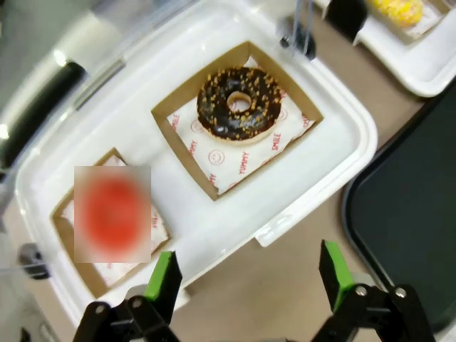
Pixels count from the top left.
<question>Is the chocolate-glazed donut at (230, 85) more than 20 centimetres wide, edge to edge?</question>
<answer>no</answer>
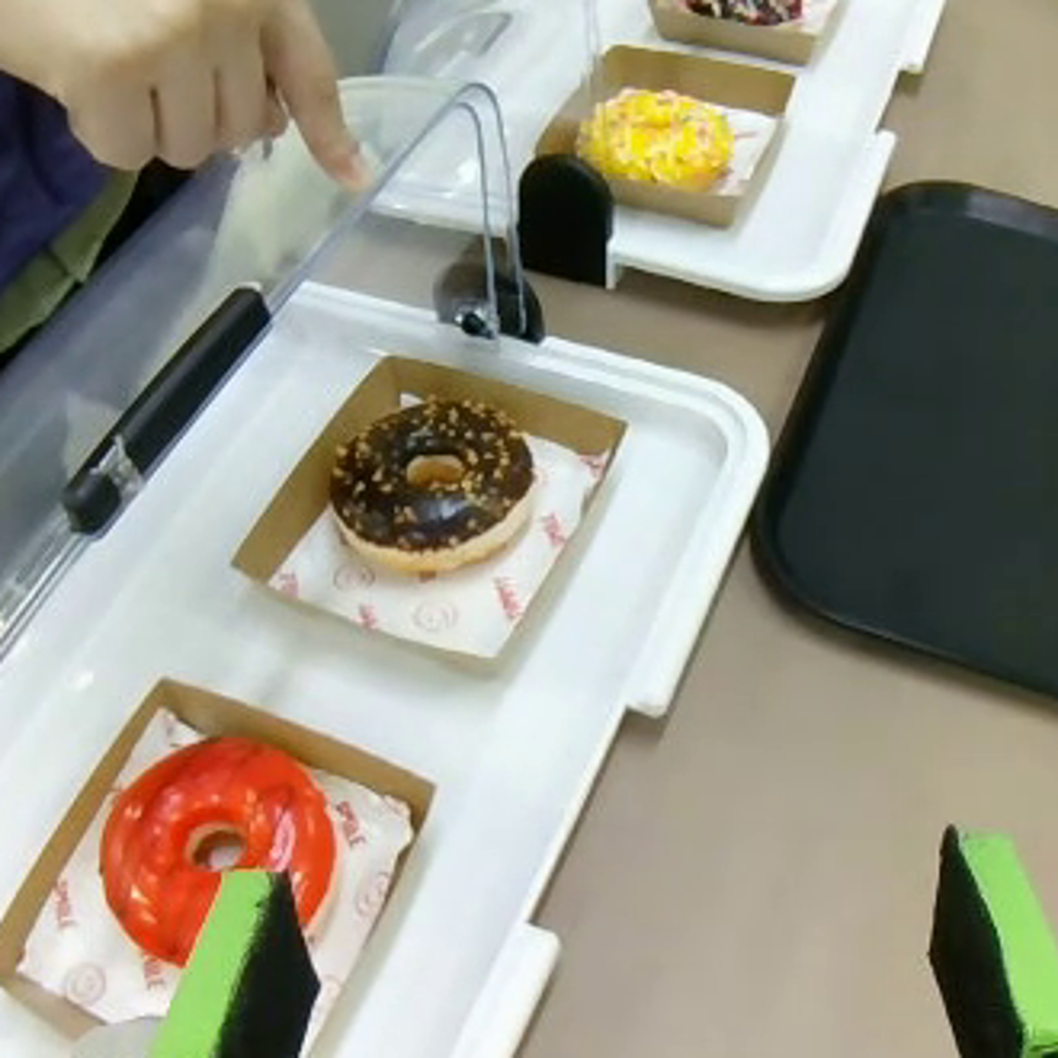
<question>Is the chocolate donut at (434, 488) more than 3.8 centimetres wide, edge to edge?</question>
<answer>yes</answer>
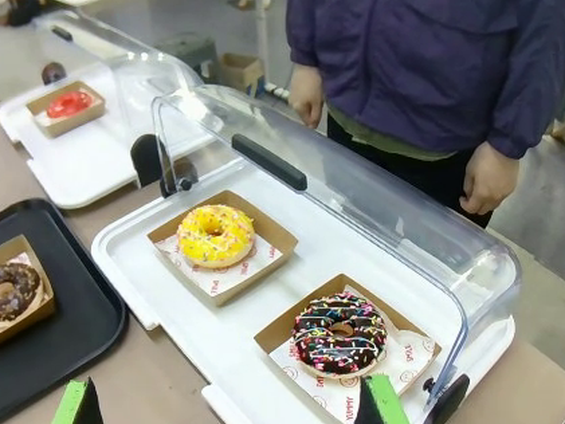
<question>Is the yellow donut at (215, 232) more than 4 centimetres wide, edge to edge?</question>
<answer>yes</answer>
